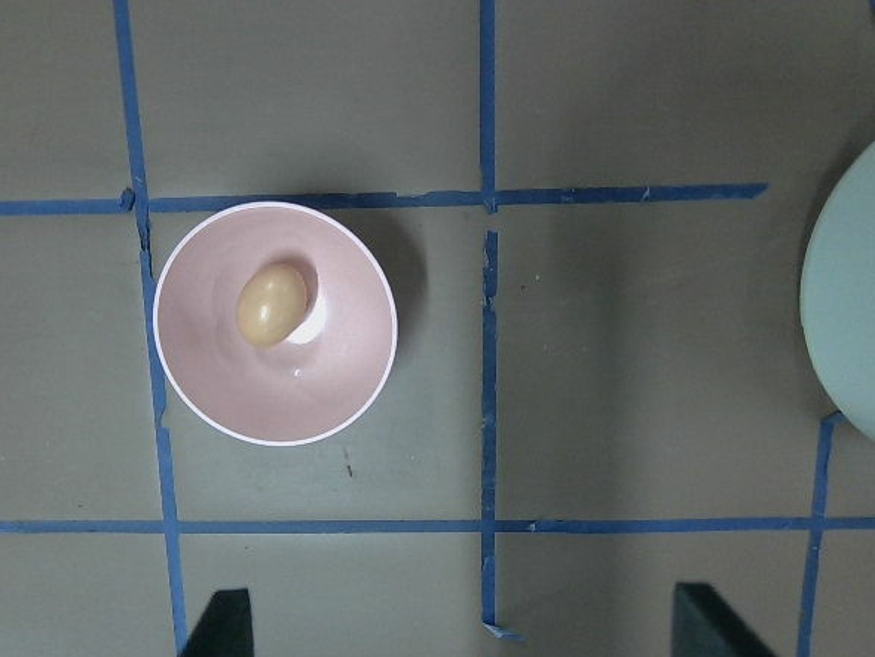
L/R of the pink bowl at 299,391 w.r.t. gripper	left
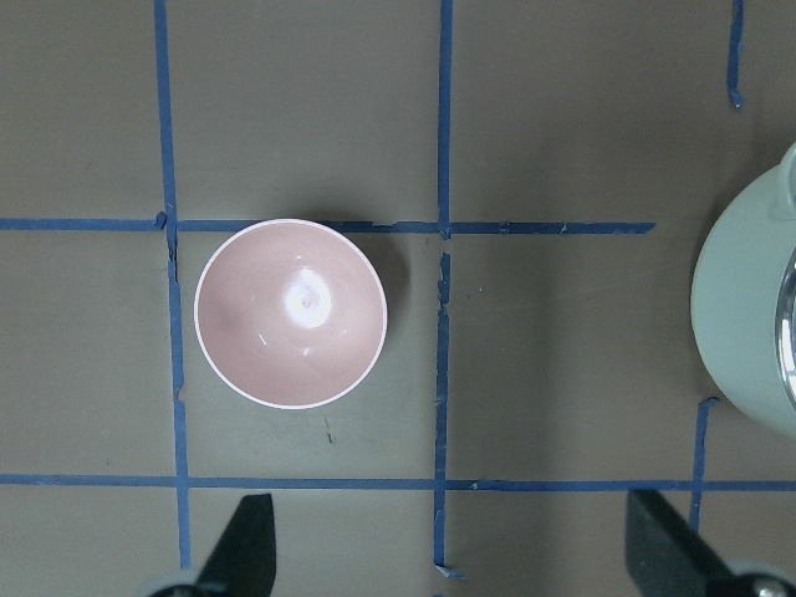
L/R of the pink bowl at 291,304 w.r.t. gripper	left
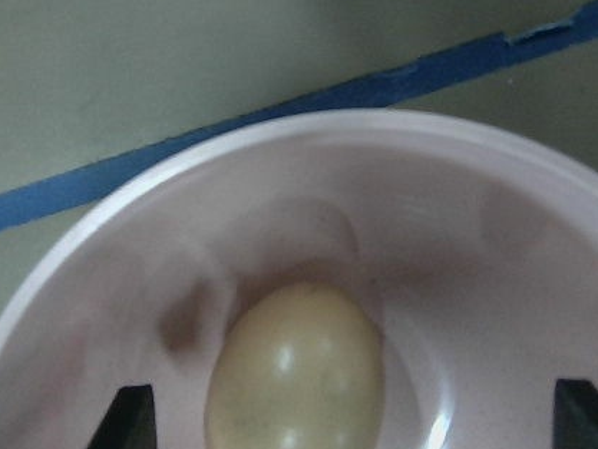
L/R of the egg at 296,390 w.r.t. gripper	left
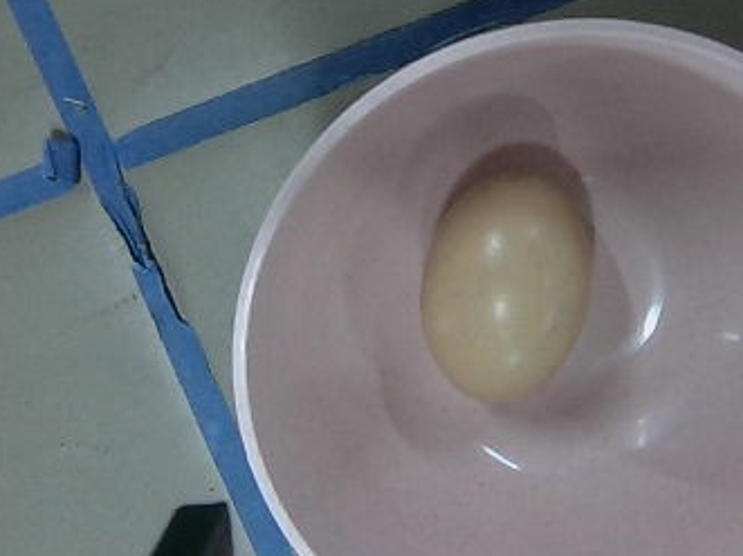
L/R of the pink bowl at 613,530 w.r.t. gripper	right
